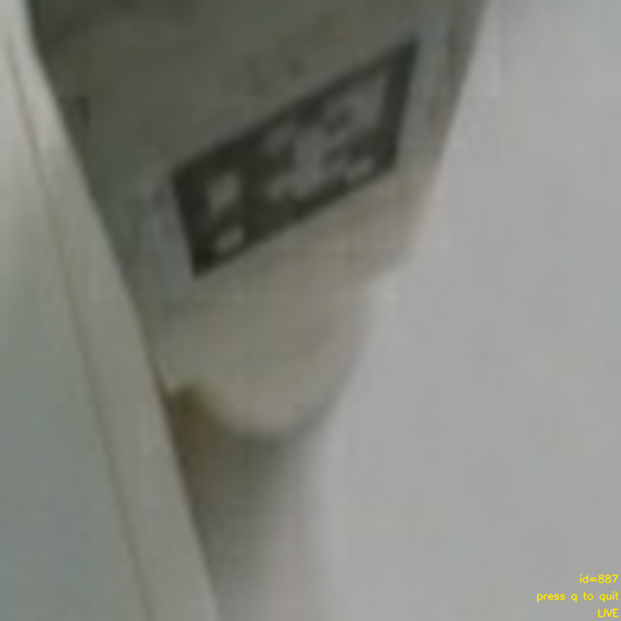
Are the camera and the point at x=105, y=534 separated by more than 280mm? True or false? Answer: False.
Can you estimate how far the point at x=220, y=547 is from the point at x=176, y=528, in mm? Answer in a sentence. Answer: In the real scene, the point at x=176, y=528 and the point at x=220, y=547 are separated by 24mm, point to point.
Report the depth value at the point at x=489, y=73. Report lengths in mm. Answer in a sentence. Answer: The estimated depth of the point at x=489, y=73 from the camera is 153mm.
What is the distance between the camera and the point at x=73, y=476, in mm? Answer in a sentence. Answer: Measured from the camera, the point at x=73, y=476 is 121mm away.
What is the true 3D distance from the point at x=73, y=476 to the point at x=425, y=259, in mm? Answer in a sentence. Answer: Going straight from the point at x=73, y=476 to the point at x=425, y=259 covers 56mm.
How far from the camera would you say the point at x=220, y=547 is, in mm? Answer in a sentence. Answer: The point at x=220, y=547 appears at a camera distance of 143mm.
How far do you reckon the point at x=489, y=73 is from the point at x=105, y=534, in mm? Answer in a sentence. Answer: The real-world distance between the point at x=489, y=73 and the point at x=105, y=534 is approximately 70mm.
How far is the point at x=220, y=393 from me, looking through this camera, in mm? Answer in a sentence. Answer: The camera is separated from the point at x=220, y=393 by 140mm.
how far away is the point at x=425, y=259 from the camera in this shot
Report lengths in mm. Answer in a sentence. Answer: The range from the camera to the point at x=425, y=259 is 149mm.
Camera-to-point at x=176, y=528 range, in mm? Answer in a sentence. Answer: The distance between the lens and the point at x=176, y=528 is 120mm.
